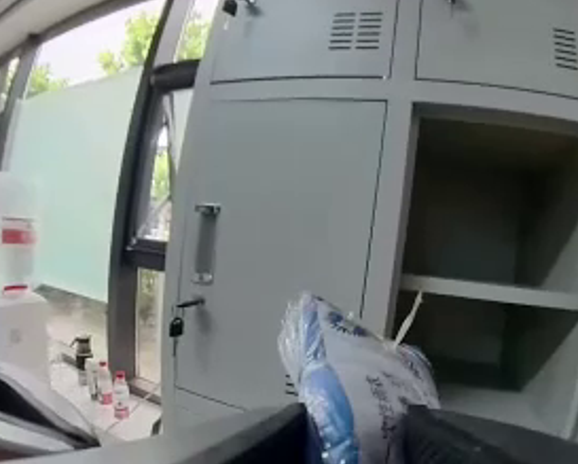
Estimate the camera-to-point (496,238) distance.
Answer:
Roughly 631 mm.
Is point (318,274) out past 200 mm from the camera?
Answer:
Yep.
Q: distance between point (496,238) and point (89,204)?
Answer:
Roughly 1867 mm.
